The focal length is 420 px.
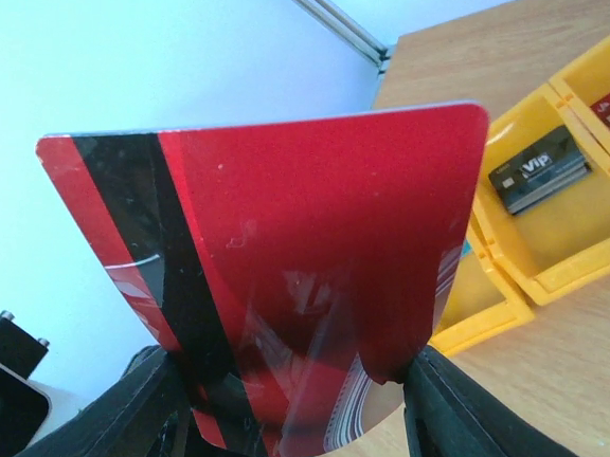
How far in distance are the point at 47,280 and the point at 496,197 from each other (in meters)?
0.59

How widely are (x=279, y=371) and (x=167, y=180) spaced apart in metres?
0.05

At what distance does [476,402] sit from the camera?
6.7 cm

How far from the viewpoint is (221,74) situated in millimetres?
661

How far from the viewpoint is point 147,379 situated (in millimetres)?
74

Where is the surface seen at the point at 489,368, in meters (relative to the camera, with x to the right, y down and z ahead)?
(0.194, 0.147, 0.442)

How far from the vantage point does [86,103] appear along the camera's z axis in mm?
561

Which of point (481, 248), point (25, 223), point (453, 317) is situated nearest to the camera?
point (481, 248)

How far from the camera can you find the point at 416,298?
78 mm

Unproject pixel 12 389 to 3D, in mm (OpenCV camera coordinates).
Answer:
(-105, 58, 146)

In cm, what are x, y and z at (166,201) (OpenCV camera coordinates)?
(-2.1, -0.4, 6.2)

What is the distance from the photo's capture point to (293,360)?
83 mm

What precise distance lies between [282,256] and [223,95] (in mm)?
652

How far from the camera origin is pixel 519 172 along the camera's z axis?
46.6 cm

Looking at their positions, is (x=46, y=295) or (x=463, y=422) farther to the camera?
(x=46, y=295)

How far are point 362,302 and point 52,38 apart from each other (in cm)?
62.6

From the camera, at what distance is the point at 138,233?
0.07 meters

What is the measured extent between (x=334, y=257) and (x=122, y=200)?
0.114ft

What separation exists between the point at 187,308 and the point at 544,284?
0.40 m

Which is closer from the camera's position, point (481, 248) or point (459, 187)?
point (459, 187)

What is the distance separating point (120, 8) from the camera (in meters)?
0.57

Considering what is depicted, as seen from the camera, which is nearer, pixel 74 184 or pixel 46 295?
pixel 74 184

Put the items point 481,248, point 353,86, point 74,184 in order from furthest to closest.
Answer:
point 353,86 → point 481,248 → point 74,184
